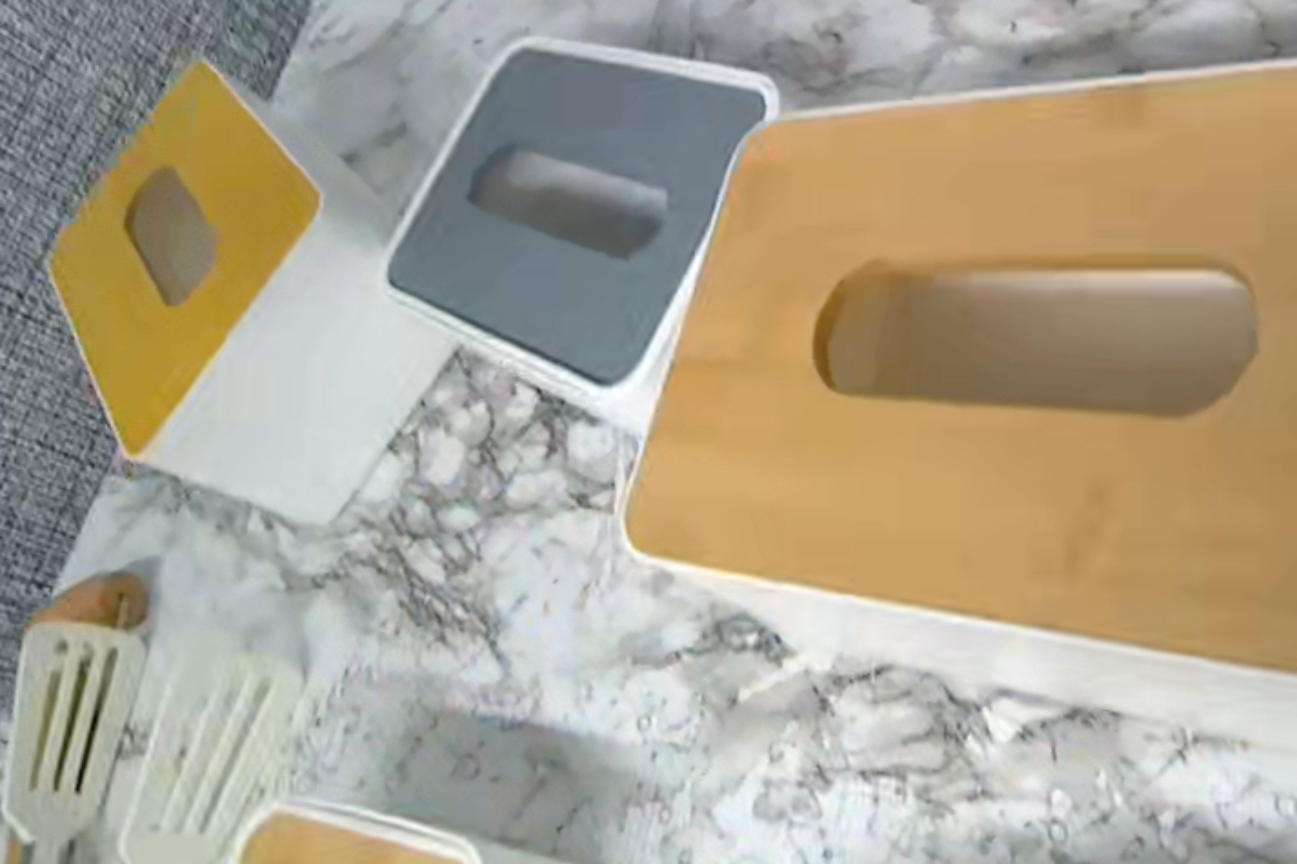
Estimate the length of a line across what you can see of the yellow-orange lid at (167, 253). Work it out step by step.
True span ≈ 12.9 cm
Endpoints: (87, 365), (261, 123)
Apparent span = √((261 - 87)² + (365 - 123)²) = 298 px
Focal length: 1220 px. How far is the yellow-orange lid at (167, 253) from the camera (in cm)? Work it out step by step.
Depth = focal length × true span / apparent span = 1220 × 12.9 / 298 = 52.8 cm
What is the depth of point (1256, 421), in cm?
24.9
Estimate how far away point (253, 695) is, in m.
0.543
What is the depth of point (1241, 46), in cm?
41.4
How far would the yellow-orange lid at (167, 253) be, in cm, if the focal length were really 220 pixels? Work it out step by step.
Depth = focal length × true span / apparent span = 220 × 12.9 / 298 = 9.5 cm
